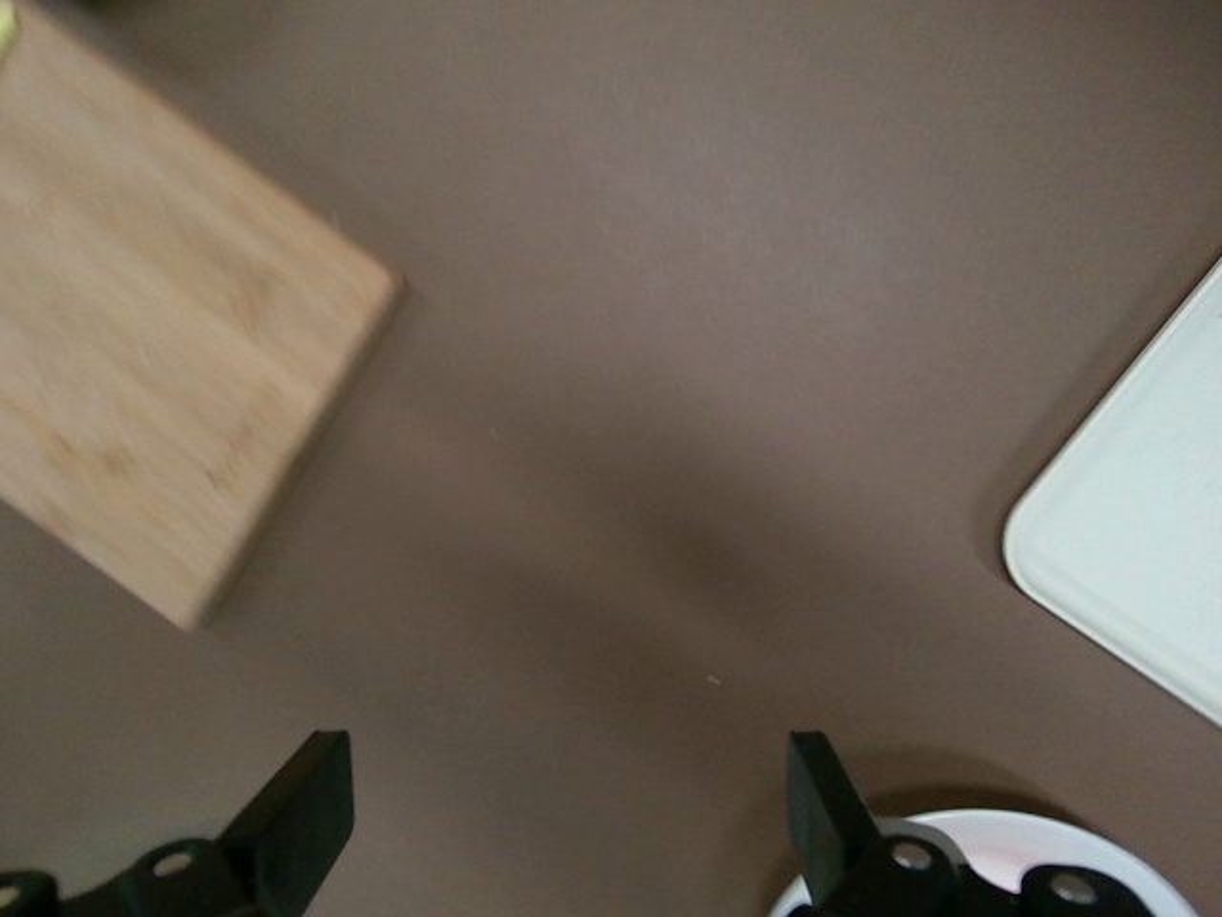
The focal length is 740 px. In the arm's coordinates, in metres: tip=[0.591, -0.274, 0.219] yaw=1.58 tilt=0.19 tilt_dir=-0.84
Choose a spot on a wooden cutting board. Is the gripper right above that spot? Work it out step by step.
Wooden cutting board: at (188, 316)
Spot straight below the gripper: (660, 493)
Offset right in the image ≈ -0.246 m
Offset up in the image ≈ 0.095 m
Image right, in the arm's axes = (cos(yaw), sin(yaw)) = (cos(1.58), sin(1.58)) = (-0.009, 1.000)
Image up, in the arm's axes = (-sin(yaw), cos(yaw)) = (-1.000, -0.009)
Move = offset right × image right + offset up × image up = -0.246 × (-0.009, 1.000) + 0.095 × (-1.000, -0.009) = (-0.093, -0.247) m
Goal = tip + move = (0.591, -0.274) + (-0.093, -0.247) = (0.498, -0.521) m
Length of the move = √((-0.093)² + (-0.247)²) = 0.264 m
Lined up (within 0.02 m)? 0.264 ≥ 0.02, so no
